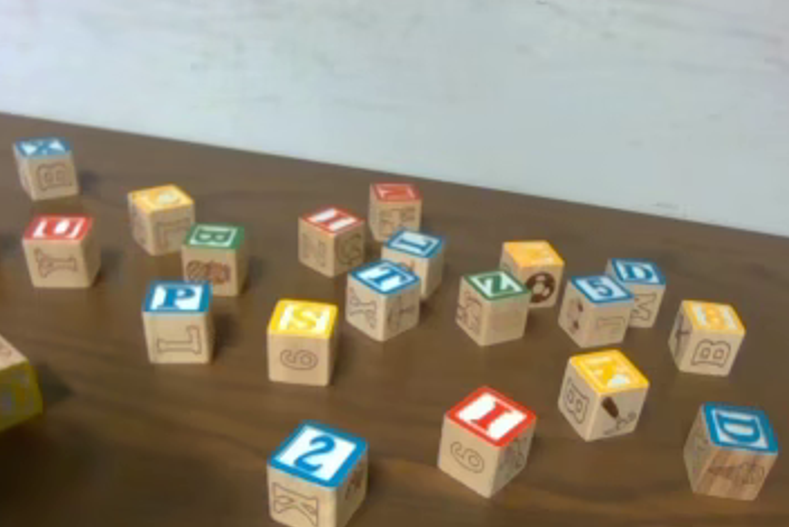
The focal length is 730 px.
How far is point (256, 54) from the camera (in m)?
0.555
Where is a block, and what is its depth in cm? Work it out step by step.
Location: (321, 460)
Opposite edges: (270, 465), (363, 496)
Size in the image = √((363 − 270)² + (496 − 465)²) = 98 px
Actual size ≈ 3.9 cm
Distance = focal length × actual size / size in the image = 730 × 3.9 / 98 = 29.1 cm
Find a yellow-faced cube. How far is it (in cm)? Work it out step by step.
Location: (305, 319)
Opposite edges: (297, 381), (306, 301)
Size in the image = √((306 − 297)² + (381 − 301)²) = 81 px
Actual size ≈ 4.0 cm
Distance = focal length × actual size / size in the image = 730 × 4.0 / 81 = 36.0 cm
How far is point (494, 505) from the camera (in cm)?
31.5
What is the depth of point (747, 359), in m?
0.437
